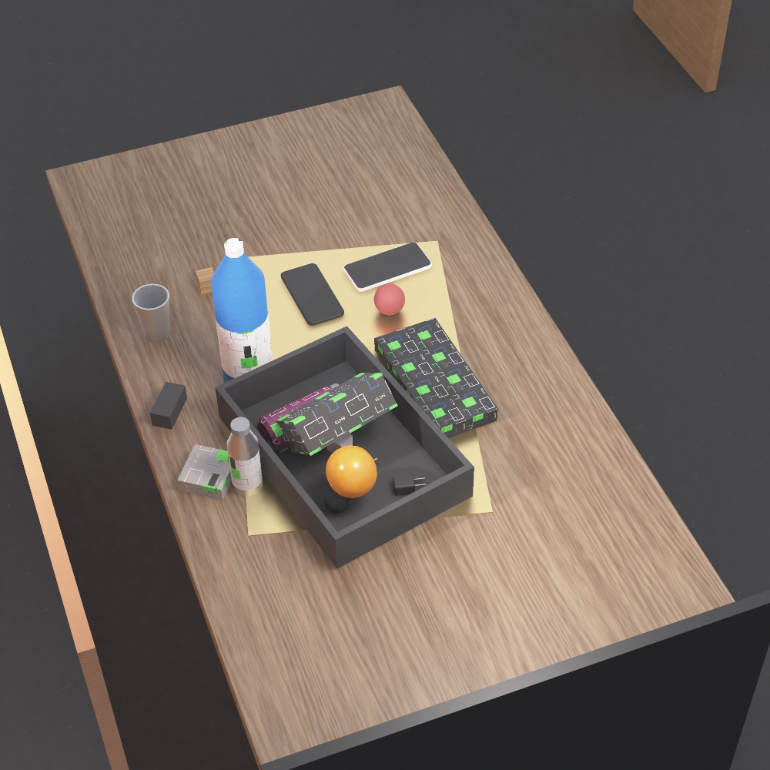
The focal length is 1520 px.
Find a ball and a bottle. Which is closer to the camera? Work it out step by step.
Ball: at (389, 299), depth ≈ 271.2 cm
Bottle: at (244, 458), depth ≈ 240.5 cm
Comparison: 240.5 < 271.2
Closer: bottle
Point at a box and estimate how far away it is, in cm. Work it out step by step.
Location: (336, 413)
Endpoints: (287, 441), (387, 385)
Size in pixels = sqrt((387 - 287)^2 + (441 - 385)^2) = 115 px
True size ≈ 18.4 cm
Distance from the camera = focal length * true size / size in pixels = 1520 * 18.4 / 115 = 243.2 cm
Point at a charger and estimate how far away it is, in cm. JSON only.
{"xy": [406, 483], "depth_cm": 245.5}
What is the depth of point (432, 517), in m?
2.44
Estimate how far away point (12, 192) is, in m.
3.99
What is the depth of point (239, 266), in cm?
243.6
